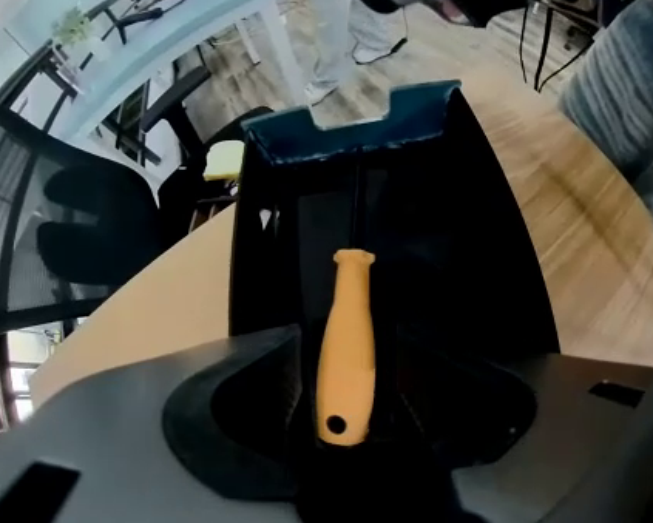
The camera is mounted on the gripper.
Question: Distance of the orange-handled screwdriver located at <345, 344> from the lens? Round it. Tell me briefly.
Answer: The camera sees the orange-handled screwdriver located at <345, 344> at a depth of 10 centimetres.

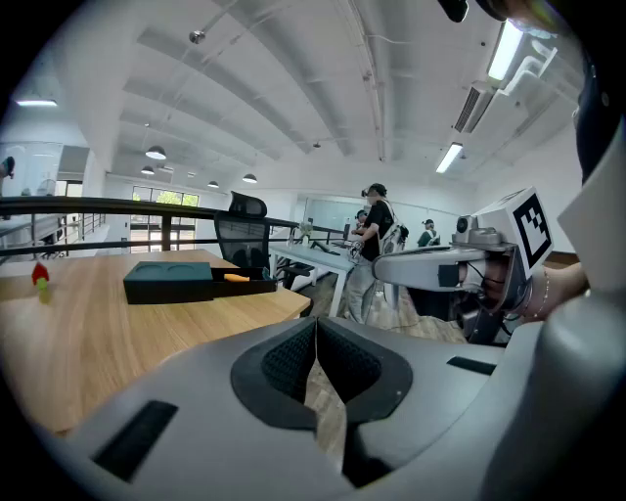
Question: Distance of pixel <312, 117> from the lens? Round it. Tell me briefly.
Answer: The camera sees pixel <312, 117> at a depth of 286 centimetres.

